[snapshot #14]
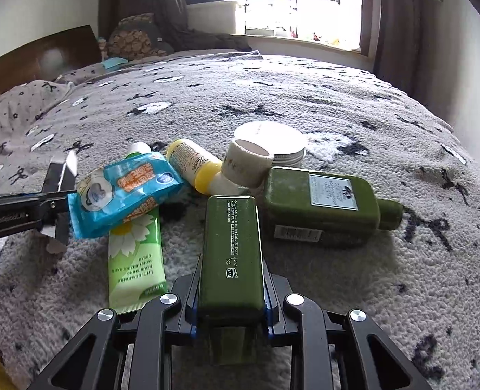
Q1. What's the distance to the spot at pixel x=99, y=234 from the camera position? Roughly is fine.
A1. The spot at pixel x=99, y=234 sits about 119 mm away.

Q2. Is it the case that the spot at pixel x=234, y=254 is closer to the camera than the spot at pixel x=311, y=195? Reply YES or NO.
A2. YES

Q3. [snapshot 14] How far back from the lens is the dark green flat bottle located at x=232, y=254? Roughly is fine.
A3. I'd say 84 mm.

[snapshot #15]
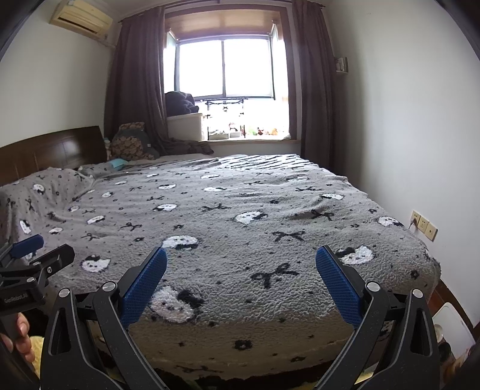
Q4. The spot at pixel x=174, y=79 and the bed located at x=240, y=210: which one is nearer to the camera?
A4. It's the bed located at x=240, y=210.

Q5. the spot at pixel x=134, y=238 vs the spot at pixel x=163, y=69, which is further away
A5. The farther one is the spot at pixel x=163, y=69.

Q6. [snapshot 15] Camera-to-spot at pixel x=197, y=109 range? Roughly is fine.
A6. It's about 1993 mm away.

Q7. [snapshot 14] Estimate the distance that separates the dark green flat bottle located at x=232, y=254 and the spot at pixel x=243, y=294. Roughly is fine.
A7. Approximately 18 mm.

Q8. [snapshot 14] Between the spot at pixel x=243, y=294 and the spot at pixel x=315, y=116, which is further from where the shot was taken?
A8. My answer is the spot at pixel x=315, y=116.

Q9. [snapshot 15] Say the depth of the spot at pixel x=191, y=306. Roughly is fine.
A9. That's 262 mm.

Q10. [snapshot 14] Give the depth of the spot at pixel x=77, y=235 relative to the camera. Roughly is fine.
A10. Looks like 107 mm.

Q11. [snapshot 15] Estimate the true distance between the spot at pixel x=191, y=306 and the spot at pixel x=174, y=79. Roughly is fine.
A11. The distance is about 2840 mm.

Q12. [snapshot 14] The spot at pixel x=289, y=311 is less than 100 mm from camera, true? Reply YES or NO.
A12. YES

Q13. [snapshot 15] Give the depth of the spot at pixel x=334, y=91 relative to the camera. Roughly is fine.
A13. 1524 mm.

